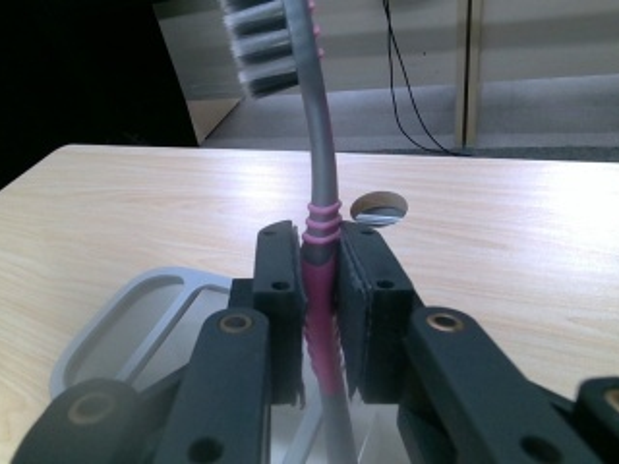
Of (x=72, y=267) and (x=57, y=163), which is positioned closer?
(x=72, y=267)

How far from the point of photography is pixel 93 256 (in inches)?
16.29

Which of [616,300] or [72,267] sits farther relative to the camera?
[72,267]

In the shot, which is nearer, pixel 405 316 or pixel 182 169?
pixel 405 316

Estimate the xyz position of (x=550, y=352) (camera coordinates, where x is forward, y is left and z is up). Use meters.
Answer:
(0.252, -0.138, -0.070)

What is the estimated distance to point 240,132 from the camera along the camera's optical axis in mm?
1972

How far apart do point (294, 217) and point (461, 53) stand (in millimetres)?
1127

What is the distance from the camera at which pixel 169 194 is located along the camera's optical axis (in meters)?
0.470

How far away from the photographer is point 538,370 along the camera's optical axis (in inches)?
9.68

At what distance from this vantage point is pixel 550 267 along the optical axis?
296 millimetres

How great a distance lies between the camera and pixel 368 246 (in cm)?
9.3

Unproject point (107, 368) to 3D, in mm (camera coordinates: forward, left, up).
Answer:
(183, 91, -62)

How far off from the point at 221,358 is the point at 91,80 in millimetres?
1287

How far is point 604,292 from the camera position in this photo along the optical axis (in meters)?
0.274

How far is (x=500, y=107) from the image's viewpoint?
157.0 cm

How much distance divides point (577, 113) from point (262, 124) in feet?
4.020

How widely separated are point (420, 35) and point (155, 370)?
1343 mm

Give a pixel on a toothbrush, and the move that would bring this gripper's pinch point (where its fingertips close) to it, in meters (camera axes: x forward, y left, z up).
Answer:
(324,184), offset (-0.018, -0.003, 0.017)
